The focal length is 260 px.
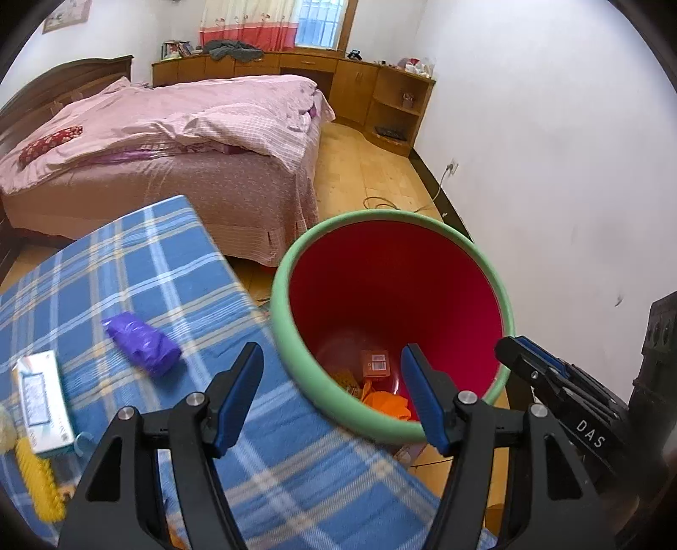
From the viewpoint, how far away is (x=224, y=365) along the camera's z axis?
0.570 ft

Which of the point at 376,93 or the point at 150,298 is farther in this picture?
the point at 376,93

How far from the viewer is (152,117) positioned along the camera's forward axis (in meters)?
0.725

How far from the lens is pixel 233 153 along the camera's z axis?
61.7cm

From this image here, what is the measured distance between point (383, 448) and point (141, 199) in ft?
2.934

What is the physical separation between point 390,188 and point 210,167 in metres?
1.300

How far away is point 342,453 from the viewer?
146 millimetres

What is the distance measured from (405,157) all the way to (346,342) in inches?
88.15

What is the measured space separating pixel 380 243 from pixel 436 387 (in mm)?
243

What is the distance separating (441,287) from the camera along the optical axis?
322 millimetres

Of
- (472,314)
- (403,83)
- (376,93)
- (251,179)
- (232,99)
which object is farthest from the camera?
(376,93)

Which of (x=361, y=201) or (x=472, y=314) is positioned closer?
(x=472, y=314)

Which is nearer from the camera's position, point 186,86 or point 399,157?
point 186,86

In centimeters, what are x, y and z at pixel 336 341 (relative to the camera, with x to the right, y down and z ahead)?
(0.1, 10.0, 41.2)

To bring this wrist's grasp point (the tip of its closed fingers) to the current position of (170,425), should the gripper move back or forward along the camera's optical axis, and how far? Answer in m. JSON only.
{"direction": "back", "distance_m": 0.074}

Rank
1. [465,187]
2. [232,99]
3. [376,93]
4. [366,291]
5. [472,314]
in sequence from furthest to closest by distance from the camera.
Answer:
1. [376,93]
2. [465,187]
3. [232,99]
4. [366,291]
5. [472,314]

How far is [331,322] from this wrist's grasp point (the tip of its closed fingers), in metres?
0.250

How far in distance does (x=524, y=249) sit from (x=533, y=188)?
0.264 meters

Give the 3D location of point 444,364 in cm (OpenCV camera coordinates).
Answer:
(15.1, 11.8, 32.4)

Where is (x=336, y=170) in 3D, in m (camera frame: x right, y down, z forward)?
(0.008, -0.757, 1.693)

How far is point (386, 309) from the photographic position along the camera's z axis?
382 millimetres

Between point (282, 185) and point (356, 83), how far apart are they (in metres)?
2.326

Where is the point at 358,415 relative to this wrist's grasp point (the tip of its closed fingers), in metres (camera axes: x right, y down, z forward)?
(0.014, 0.049, 0.014)

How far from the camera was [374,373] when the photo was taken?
37.3 cm

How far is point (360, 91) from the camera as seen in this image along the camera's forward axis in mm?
2170

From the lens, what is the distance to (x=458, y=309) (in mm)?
307

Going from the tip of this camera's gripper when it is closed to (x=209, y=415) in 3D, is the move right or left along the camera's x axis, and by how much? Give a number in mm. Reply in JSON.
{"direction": "left", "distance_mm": 40}
